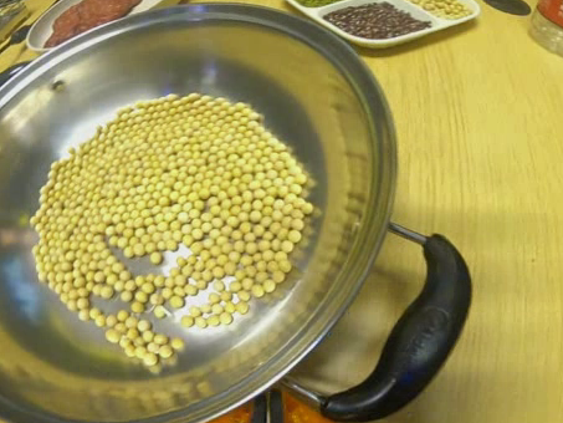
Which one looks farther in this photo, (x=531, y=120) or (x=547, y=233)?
(x=531, y=120)

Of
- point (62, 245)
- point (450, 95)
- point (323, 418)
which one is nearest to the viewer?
point (323, 418)

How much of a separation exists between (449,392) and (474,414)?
0.064 ft

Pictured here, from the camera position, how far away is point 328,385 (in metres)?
0.174

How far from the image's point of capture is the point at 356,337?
0.186 meters

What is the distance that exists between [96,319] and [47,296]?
0.038m

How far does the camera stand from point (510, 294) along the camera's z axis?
0.605 feet

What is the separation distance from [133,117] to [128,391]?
0.190m

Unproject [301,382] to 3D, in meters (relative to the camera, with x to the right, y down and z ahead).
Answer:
(0.010, 0.093, 0.175)

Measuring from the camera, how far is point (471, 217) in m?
0.211

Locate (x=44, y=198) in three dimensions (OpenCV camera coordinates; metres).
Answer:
(-0.153, -0.011, 0.227)

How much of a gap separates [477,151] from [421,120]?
4.5cm

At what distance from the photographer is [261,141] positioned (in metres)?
0.223

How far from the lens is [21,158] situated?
231mm

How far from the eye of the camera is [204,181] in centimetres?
21.8

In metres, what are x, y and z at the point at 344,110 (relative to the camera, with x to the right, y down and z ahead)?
(0.030, -0.054, 0.181)

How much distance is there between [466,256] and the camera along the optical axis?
0.199 meters

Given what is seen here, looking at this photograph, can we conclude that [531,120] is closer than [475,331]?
No

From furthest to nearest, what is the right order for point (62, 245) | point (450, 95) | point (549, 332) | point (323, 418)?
point (450, 95) → point (62, 245) → point (549, 332) → point (323, 418)

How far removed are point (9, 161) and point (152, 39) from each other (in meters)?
0.135

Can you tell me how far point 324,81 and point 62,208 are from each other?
6.92 inches

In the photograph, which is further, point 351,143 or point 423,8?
point 423,8

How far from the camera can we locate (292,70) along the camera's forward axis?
8.18 inches
